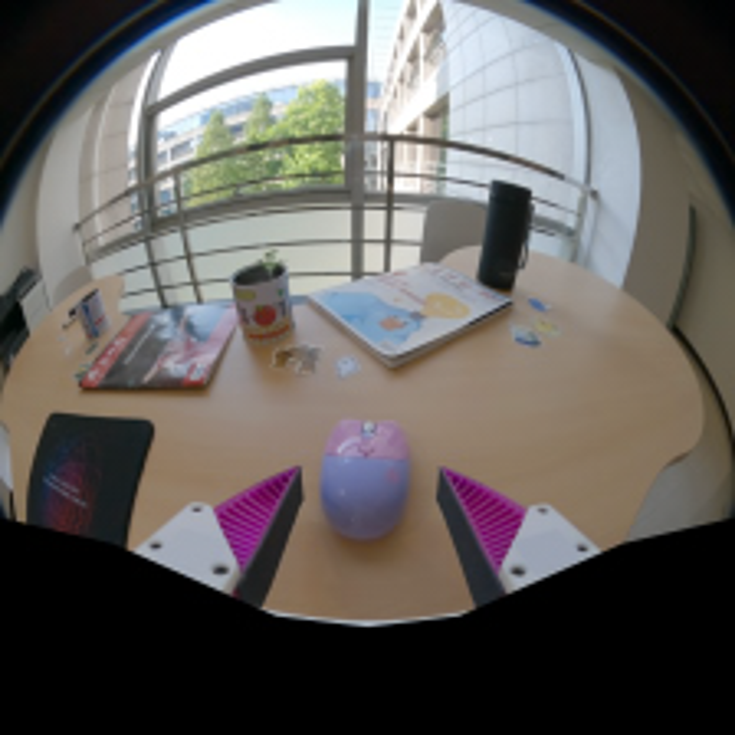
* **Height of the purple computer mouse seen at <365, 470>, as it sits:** 4.3 centimeters.
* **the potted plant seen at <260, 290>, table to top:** 9.0 centimeters.
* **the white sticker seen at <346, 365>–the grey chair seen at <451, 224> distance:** 106.0 centimeters.
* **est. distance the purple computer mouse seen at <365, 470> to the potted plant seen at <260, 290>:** 23.3 centimeters.
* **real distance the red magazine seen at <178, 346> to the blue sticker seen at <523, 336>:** 49.5 centimeters.
